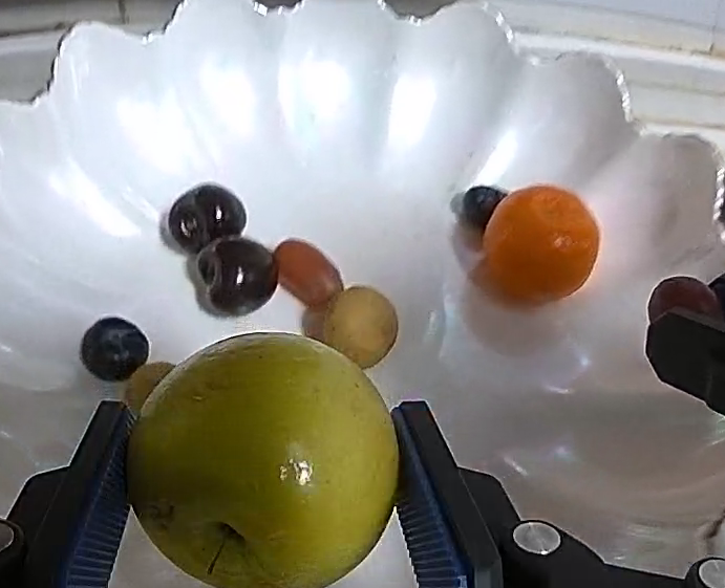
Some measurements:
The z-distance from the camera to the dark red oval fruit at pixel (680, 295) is 5.8in.
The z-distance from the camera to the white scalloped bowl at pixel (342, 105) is 11.3in.
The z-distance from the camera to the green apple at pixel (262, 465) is 3.6in.
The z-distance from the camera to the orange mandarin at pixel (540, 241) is 9.0in.
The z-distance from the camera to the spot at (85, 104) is 8.8in.
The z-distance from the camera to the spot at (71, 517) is 3.0in.
